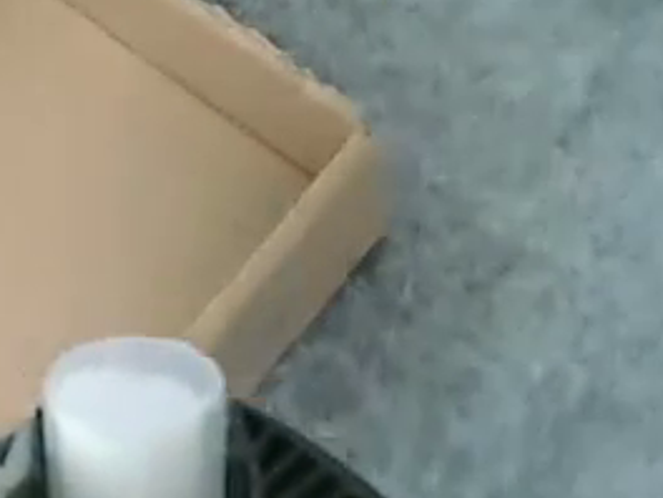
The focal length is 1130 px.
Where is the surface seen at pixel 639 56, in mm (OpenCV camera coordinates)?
(77, -49, 305)

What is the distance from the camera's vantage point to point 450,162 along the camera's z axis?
303 millimetres

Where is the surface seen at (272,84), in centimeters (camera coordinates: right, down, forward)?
(-1.4, -3.9, 27.3)

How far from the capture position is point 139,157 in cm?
32.9

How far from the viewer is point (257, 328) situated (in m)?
0.26

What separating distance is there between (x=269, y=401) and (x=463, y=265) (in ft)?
0.20

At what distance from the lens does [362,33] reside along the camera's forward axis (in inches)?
12.55

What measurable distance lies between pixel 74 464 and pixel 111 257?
214 mm

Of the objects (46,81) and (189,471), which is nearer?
(189,471)

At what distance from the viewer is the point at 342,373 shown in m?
0.29

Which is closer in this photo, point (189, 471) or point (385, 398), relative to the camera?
point (189, 471)

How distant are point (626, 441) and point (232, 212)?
0.12m

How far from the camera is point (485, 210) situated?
0.30 metres

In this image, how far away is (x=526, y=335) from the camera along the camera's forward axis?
0.28m

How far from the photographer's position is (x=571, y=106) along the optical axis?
0.30m

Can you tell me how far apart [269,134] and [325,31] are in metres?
0.03

